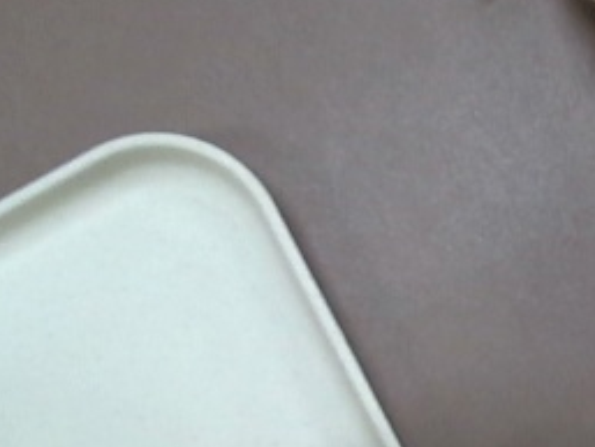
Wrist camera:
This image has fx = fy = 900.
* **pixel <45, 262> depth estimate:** 0.25 m
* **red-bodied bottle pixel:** can't see any red-bodied bottle
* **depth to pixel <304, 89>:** 0.25 m
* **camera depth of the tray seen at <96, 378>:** 0.24 m
